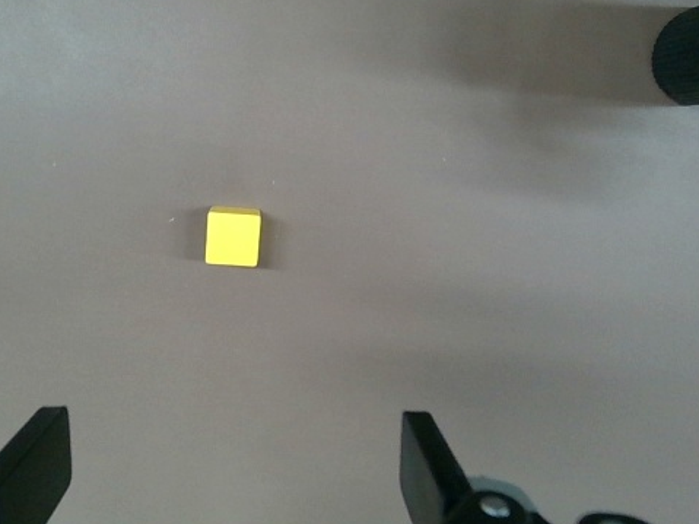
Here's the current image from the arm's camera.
How far should you strafe to line up with the yellow block?
0.027 meters to the left
tcp to the yellow block along the approach axis, how far
about 0.374 meters
How far do you have to raise or lower the gripper, in its own frame, to point straight at the yellow block?
0.008 meters up
